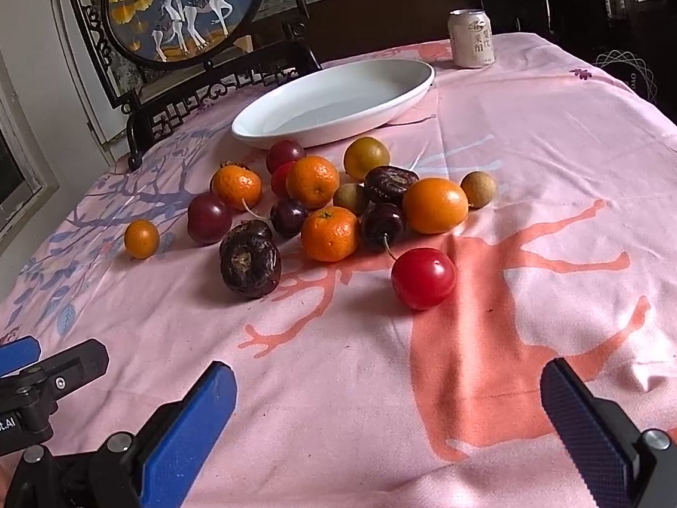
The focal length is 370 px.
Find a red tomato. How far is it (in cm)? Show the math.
Pixel: (423, 274)
Edges: (399, 297), (448, 256)
Apparent size = sqrt((448 - 399)**2 + (297 - 256)**2) = 64 px
Real size ~ 3.2 cm
Distance = focal length * real size / apparent size = 370 * 3.2 / 64 = 18.5 cm
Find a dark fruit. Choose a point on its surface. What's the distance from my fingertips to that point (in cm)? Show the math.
Where the fingertips would meet: pixel (393, 360), depth ~ 12.9 cm
Dark fruit: pixel (383, 225), depth ~ 21.6 cm
Forward = object depth - fingertip depth = 21.6 - 12.9 = 8.7 cm
Right of the fingertips ~ -0.5 cm
Down from the fingertips ~ -5.6 cm
Straight-line distance = sqrt(forward**2 + right**2 + down**2) = sqrt(8.7**2 + (-0.5)**2 + (-5.6)**2) = 10.4 cm
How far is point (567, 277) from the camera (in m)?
0.182
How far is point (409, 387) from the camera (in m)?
0.159
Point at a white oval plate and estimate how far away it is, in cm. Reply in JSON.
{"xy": [343, 101], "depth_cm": 45.8}
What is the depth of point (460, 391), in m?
0.151
